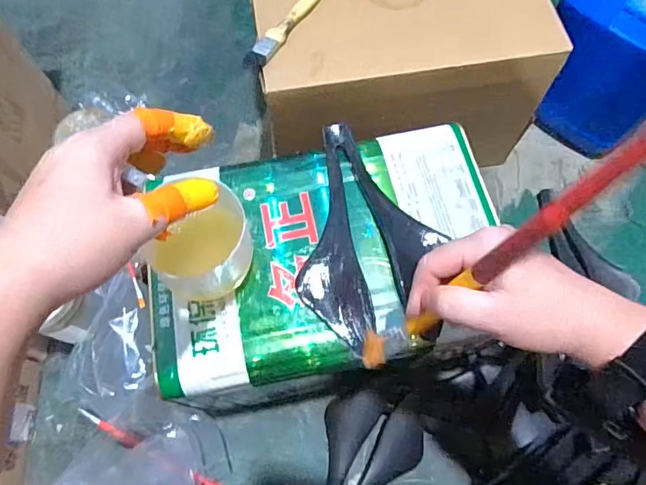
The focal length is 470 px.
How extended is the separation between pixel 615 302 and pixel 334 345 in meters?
0.231

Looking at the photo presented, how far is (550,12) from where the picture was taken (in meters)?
0.548

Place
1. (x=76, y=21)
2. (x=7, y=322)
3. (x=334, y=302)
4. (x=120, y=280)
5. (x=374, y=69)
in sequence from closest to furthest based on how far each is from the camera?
1. (x=7, y=322)
2. (x=334, y=302)
3. (x=374, y=69)
4. (x=120, y=280)
5. (x=76, y=21)

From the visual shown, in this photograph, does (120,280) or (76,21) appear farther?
(76,21)

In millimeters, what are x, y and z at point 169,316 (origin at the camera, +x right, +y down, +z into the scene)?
(-146, 70, 445)

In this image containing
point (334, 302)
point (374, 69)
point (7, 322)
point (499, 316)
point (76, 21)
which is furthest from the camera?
point (76, 21)

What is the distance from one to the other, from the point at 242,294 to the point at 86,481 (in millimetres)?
288

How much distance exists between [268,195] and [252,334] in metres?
0.143

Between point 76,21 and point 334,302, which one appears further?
point 76,21

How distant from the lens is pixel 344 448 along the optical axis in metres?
0.610

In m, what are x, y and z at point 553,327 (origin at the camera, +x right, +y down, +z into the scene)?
(0.129, 0.047, 0.271)

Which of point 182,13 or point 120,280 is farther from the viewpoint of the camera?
point 182,13

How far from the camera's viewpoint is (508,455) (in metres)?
0.583

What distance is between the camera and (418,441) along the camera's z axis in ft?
1.985

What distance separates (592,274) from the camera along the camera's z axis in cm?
67.4

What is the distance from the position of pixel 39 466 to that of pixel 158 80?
0.636 metres

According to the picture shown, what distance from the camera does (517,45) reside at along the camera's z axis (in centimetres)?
54.4

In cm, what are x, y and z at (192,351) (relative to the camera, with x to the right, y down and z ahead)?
(-12.0, 10.0, 43.3)

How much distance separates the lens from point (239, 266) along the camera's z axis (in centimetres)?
44.1

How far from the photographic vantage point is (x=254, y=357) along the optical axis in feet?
1.429

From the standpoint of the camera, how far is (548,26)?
54.4 cm

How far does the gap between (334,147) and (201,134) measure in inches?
8.86

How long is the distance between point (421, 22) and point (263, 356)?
0.431 metres
